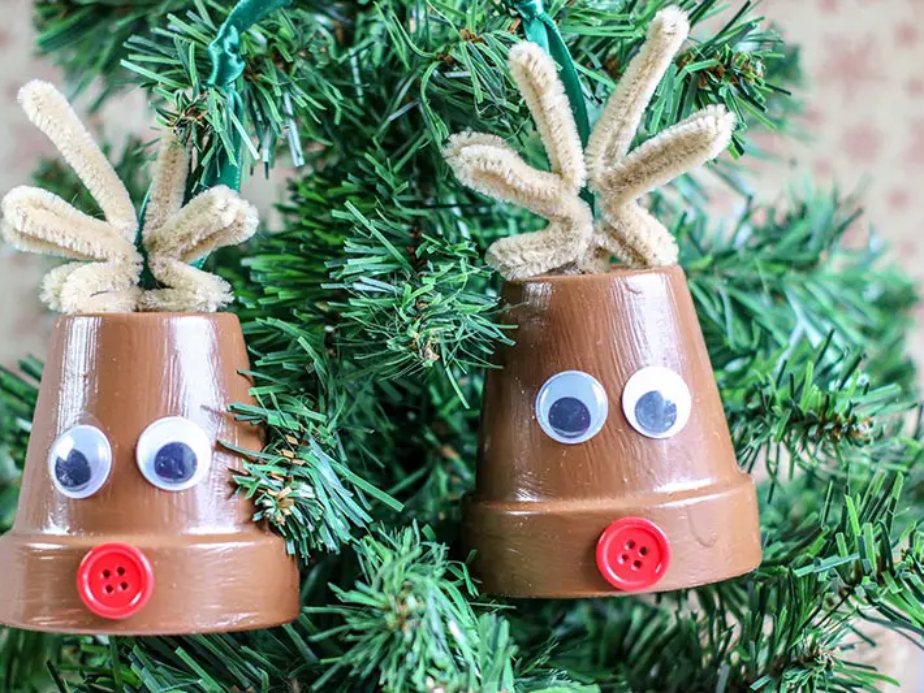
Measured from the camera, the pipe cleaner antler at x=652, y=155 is 291 mm away.
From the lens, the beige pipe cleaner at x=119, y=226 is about 301 mm away.
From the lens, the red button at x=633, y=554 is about 284 mm away.
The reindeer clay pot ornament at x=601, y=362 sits 291 mm from the camera.
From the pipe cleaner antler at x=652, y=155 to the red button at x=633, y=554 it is 71 mm.
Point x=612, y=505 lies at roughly 286 mm from the camera.
